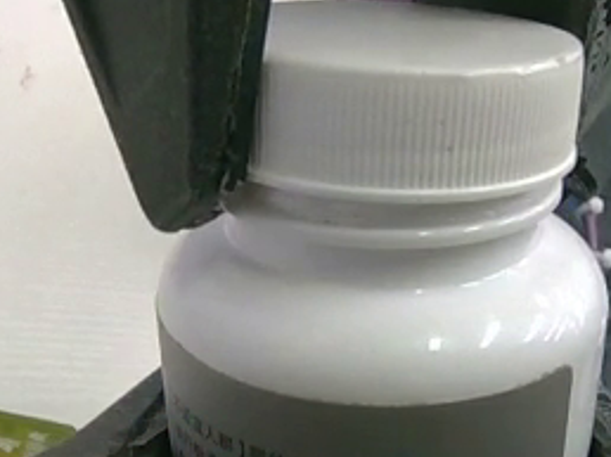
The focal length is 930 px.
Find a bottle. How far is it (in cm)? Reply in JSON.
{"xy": [380, 401], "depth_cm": 8.5}
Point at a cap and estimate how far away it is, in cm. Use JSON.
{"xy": [415, 93], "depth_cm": 8.0}
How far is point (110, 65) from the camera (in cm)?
8.8
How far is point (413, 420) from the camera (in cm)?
8.6
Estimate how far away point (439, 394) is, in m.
0.09
